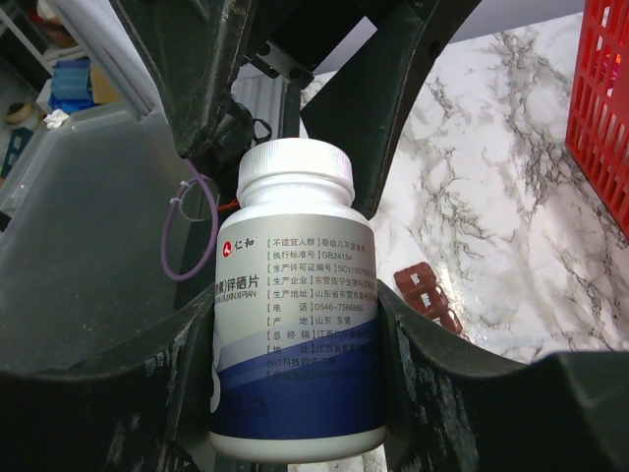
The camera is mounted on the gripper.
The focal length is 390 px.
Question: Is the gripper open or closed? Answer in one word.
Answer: Closed

Question: How far is the spot at pixel (539,249) from the pill bottle located at (296,324)? Roughly is fine. Reply in plain English.
Answer: The distance is about 399 mm.

Question: How far apart, point to point, are the spot at pixel (275,391) and the spot at pixel (231,133)? Roughly is fine. Reply in plain English.
Answer: Estimated: 417 mm.

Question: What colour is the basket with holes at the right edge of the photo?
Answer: Red

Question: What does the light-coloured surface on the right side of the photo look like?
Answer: White marble with grey veins

Question: The spot at pixel (46,46) and the spot at pixel (56,196): distance? Roughly is fine. Reply in plain English.
Answer: approx 2153 mm

